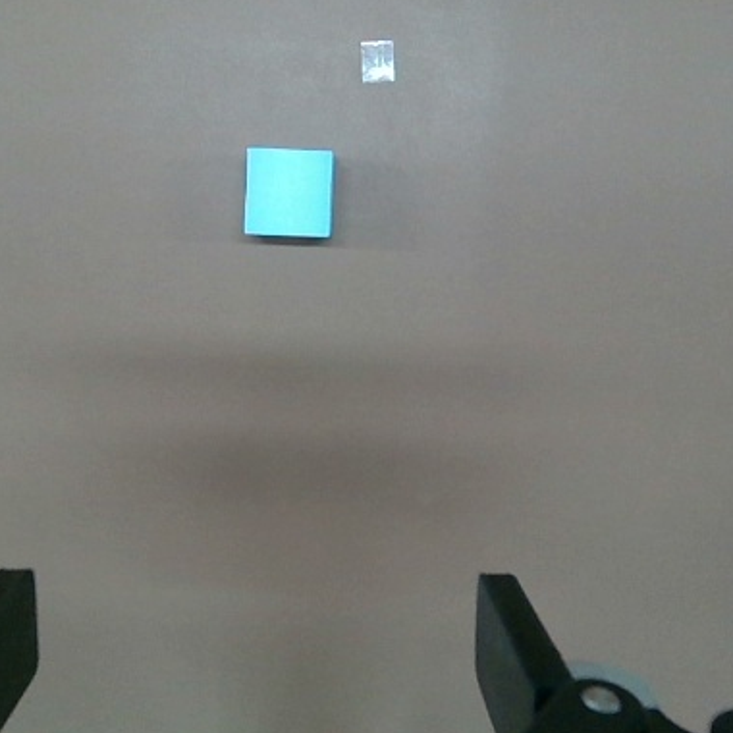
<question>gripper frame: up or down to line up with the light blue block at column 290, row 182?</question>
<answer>up</answer>
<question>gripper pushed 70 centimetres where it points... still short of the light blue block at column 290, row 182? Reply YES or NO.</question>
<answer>NO</answer>
